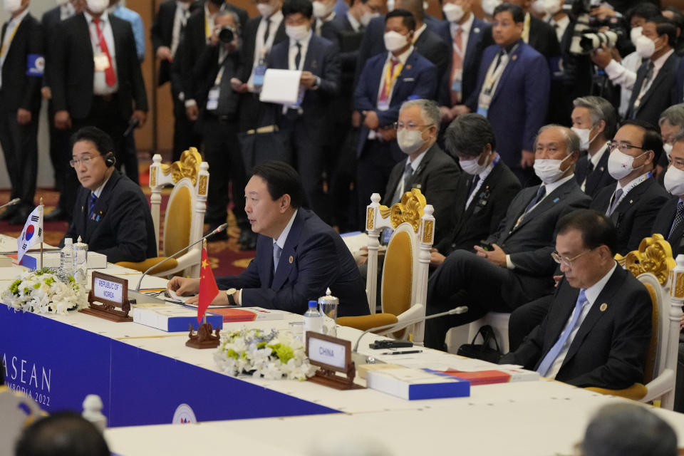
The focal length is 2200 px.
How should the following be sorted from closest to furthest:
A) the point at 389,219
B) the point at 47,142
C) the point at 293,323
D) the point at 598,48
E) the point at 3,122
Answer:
the point at 293,323, the point at 389,219, the point at 598,48, the point at 3,122, the point at 47,142

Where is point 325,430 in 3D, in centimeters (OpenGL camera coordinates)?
(-3, -42, -457)

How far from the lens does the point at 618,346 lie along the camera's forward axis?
21.0 ft

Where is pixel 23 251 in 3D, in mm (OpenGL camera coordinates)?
(-1190, -86, -8195)

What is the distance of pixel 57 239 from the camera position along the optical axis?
14422 millimetres

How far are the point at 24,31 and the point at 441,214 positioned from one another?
6045mm

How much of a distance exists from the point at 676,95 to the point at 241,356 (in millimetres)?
6380

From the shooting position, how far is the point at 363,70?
13.9m

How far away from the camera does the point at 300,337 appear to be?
6.17 m

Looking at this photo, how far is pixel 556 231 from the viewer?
681cm

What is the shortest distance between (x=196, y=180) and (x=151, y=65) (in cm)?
1176

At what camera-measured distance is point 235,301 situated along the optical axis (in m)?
7.51

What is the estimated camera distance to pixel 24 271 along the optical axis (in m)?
7.15

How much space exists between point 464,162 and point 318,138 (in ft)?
12.8

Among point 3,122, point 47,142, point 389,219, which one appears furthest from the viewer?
point 47,142

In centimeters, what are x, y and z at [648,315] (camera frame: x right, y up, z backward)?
(90, -26, -646)

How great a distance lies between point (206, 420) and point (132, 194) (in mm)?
4226

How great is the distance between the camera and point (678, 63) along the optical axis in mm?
11586

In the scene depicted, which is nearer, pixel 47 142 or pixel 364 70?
pixel 364 70

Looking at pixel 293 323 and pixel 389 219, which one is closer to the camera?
pixel 293 323

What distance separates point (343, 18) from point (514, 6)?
359cm

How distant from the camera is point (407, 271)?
841 cm

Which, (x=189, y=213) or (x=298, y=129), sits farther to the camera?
(x=298, y=129)
